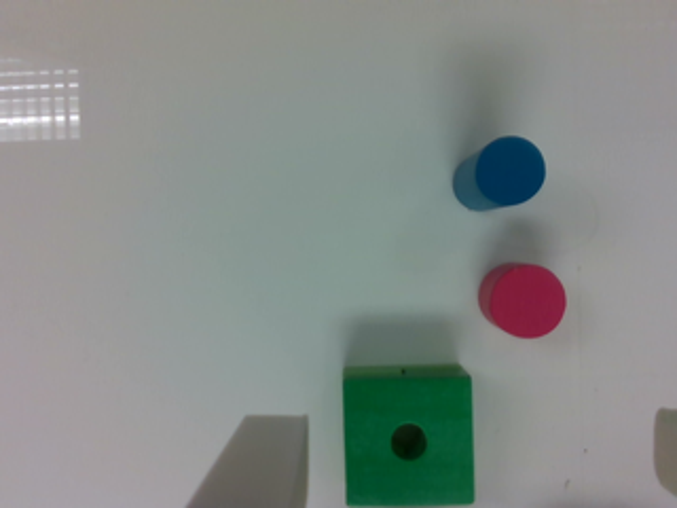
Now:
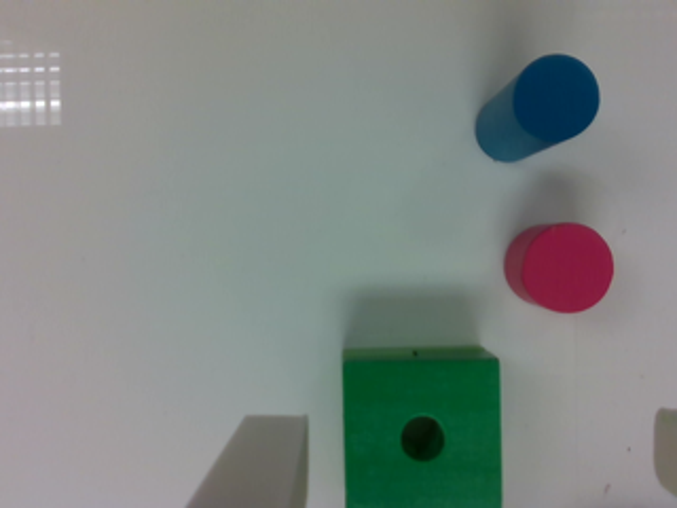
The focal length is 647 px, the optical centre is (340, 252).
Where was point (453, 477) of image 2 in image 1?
[434, 473]
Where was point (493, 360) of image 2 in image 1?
[467, 378]
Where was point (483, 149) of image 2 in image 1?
[459, 199]
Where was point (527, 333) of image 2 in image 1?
[498, 353]
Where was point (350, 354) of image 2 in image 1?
[349, 372]
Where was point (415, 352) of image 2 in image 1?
[403, 370]
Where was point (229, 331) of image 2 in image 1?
[249, 352]
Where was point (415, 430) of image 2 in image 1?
[404, 435]
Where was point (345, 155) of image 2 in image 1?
[345, 206]
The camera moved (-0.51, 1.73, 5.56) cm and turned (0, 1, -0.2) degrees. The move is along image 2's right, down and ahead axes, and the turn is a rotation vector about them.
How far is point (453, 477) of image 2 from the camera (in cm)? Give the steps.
Match in image 1: (434, 473)
Lens distortion: small
With the camera's turn undone = (434, 473) rotated by (0, -1, 0.2) degrees = (422, 473)
Shift in x = 422 - 453 = -31 px
Pixels from centre = 422 - 340 = 82 px
Depth = (focal length · move right - pixels from centre · move ahead) / shift = (647 · (-0.51) - 82 · 5.56) / (-31) = (-329.97 - 455.92) / (-31) = -785.89 / (-31) = 25.4 cm
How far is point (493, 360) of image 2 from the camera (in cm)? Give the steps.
Match in image 1: (467, 378)
Lens distortion: small
With the camera's turn undone = (467, 378) rotated by (0, -1, 0.2) degrees = (455, 378)
Shift in x = 455 - 493 = -38 px
Pixels from centre = 455 - 340 = 115 px
Depth = (focal length · move right - pixels from centre · move ahead) / shift = (647 · (-0.51) - 115 · 5.56) / (-38) = (-329.97 - 639.4) / (-38) = -969.37 / (-38) = 25.5 cm
